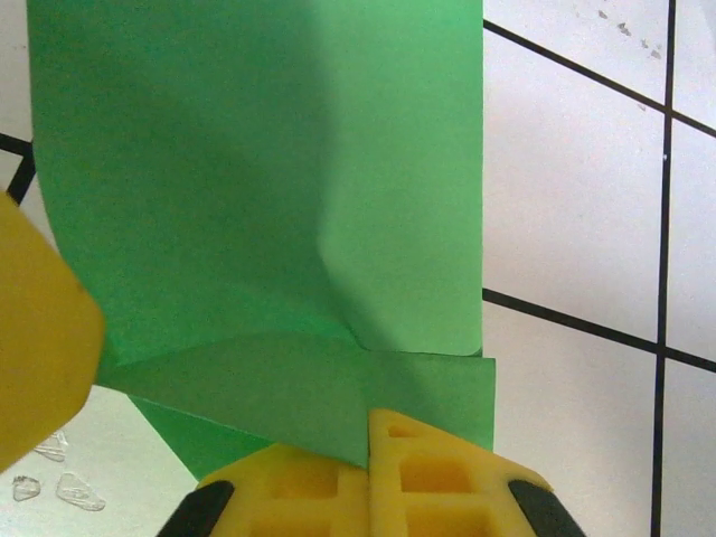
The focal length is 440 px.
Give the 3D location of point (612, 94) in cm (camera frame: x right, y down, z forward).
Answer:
(10.1, -7.1, 17.3)

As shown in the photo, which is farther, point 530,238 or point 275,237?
point 530,238

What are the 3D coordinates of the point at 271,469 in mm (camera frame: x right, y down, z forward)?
(-14, 31, 69)

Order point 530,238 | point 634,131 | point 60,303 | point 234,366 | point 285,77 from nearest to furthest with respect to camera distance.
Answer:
point 60,303
point 234,366
point 285,77
point 530,238
point 634,131

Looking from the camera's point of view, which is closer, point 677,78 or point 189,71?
point 189,71

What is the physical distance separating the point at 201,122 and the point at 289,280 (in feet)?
0.163

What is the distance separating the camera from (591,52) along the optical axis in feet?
0.573

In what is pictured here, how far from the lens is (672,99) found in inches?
7.22

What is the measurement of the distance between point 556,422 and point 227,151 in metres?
0.126

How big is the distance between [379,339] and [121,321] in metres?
0.065

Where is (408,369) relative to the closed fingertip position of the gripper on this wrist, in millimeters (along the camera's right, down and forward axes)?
(12, -8, 26)

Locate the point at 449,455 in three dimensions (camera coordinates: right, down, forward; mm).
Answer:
(15, 29, 71)

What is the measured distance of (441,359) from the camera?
0.407ft

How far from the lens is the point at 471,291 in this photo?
134mm

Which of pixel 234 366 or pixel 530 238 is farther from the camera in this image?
pixel 530 238

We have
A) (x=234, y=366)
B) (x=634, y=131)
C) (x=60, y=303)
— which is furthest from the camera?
(x=634, y=131)

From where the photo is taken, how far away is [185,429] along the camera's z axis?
10.4 centimetres

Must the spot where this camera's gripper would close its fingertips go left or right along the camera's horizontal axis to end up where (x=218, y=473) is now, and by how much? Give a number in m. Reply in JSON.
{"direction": "left", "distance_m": 0.023}

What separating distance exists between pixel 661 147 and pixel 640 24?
2.25 inches

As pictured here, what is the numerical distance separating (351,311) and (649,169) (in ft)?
0.446

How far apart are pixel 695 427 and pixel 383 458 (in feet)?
0.462

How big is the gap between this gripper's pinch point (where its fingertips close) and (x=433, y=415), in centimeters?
2.9

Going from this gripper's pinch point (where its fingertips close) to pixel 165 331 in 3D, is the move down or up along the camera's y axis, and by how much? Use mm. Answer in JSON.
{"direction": "up", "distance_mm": 20}

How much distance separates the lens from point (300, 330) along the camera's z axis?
11.6 cm

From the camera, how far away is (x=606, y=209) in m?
0.160

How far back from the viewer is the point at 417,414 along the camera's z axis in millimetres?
114

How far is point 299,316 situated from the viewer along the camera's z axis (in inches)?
4.59
